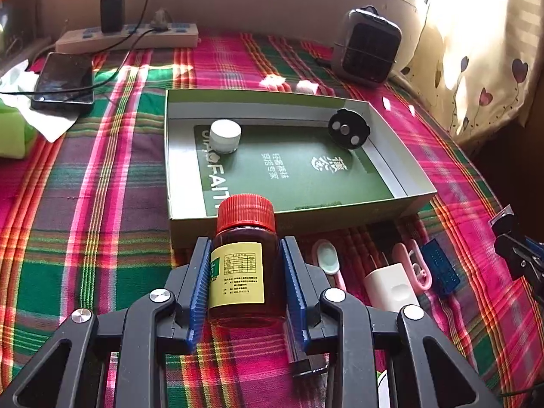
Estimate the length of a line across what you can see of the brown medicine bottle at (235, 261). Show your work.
Real size ≈ 2.8 cm
Edge pixels: (210, 261), (282, 261)
Apparent size = 282 - 210 = 72 px
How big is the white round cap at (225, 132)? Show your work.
Real size ≈ 3.2 cm
Edge pixels: (221, 153), (228, 119)
Apparent size = √((228 - 221)² + (153 - 119)²) = 35 px
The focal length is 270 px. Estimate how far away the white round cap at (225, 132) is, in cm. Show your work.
Distance from the camera = focal length × real size / apparent size = 270 × 3.2 / 35 = 24.7 cm
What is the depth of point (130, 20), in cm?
45.0
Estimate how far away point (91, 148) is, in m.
0.216
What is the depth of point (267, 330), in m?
0.141
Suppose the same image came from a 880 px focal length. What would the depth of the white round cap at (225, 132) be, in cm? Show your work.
Distance from the camera = focal length × real size / apparent size = 880 × 3.2 / 35 = 80.5 cm
